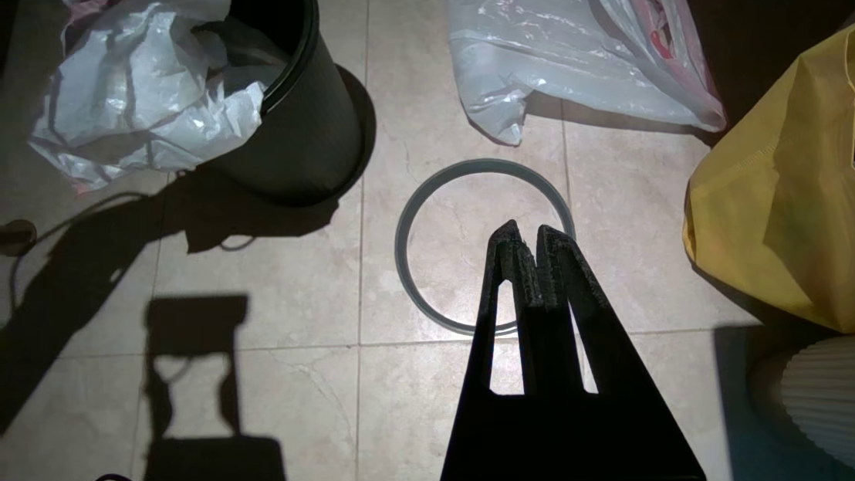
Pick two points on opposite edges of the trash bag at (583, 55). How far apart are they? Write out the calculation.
Physical span ≈ 33.9 cm
Endpoints: (453, 64), (700, 47)
Span in pixels = √((700 - 453)² + (64 - 47)²) = 248 px
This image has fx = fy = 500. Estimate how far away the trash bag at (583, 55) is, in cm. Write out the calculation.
Distance from the camera = focal length × physical span / span in pixels = 500 × 33.9 / 248 = 68.3 cm
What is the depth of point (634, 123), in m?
0.725
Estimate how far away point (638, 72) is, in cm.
68.1
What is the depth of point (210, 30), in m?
0.496
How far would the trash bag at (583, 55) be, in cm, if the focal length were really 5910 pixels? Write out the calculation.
Distance from the camera = focal length × physical span / span in pixels = 5910 × 33.9 / 248 = 807.9 cm
